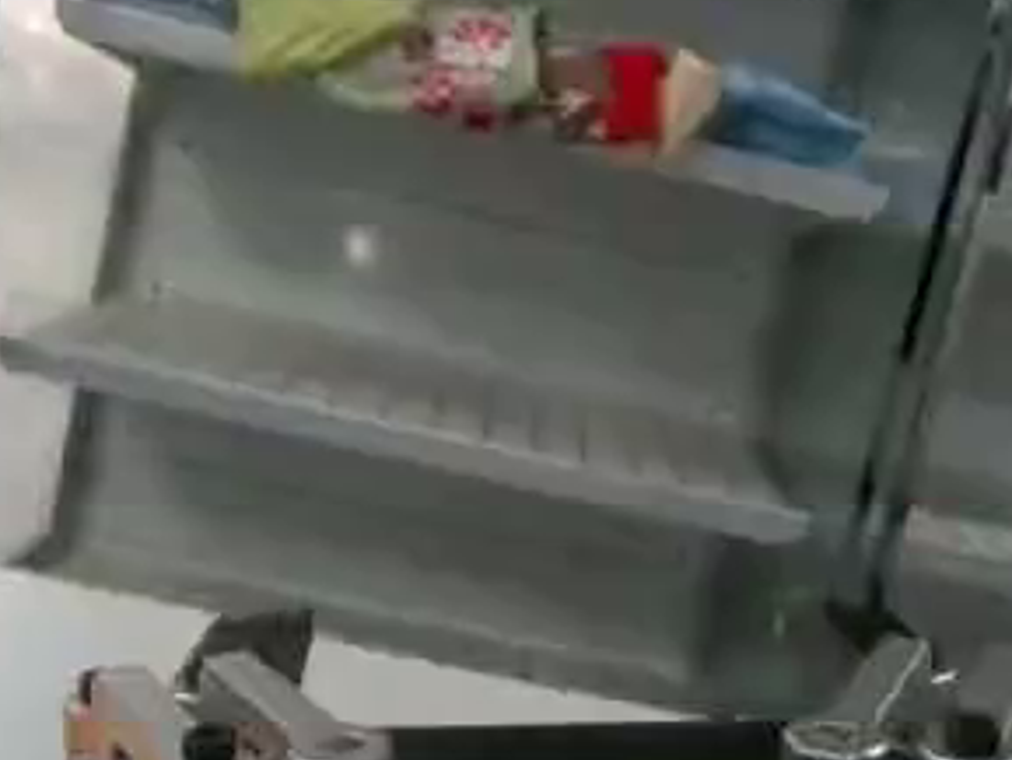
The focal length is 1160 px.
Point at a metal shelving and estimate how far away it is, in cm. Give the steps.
Location: (204, 358)
Edge pixels: (46, 323), (779, 492)
Span in the image = √((779 − 46)² + (492 − 323)²) = 752 px
True span ≈ 87.0 cm
Depth = focal length × true span / span in the image = 1160 × 87.0 / 752 = 134.2 cm
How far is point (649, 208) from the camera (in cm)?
156.0
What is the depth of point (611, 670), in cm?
162.1
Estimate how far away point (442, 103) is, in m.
1.169
